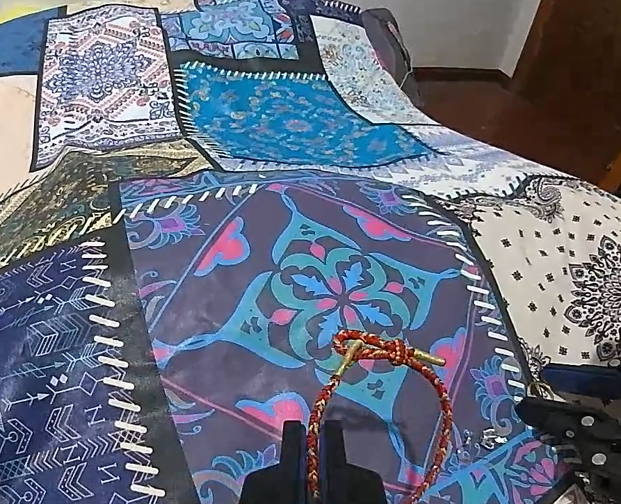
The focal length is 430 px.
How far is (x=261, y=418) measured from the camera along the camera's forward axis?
0.563ft

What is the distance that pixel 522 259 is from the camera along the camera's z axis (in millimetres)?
262

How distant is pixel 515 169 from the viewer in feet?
1.187

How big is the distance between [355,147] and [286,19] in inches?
11.40

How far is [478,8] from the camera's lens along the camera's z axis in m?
1.624

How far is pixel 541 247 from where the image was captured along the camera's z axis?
277 millimetres

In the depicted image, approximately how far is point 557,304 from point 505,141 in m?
1.646

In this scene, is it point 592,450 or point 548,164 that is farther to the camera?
point 548,164

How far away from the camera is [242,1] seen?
598 millimetres

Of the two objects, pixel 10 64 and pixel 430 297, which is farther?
pixel 10 64

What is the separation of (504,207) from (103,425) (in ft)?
0.959

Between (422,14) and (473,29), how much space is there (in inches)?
13.36

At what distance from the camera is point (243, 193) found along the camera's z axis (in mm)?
250

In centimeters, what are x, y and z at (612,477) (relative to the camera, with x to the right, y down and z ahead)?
(13.8, 9.4, 13.7)

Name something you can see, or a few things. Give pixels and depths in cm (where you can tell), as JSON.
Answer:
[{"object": "patchwork bedspread", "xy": [1, 436], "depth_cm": 13.6}, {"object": "red-and-gold braided cord bracelet", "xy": [443, 408]}]

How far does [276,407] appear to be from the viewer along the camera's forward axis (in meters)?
0.176

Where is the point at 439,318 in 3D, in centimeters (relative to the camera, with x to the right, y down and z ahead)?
(6.8, 3.4, 21.8)

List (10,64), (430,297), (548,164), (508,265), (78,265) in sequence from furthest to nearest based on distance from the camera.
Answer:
(548,164) → (10,64) → (508,265) → (430,297) → (78,265)
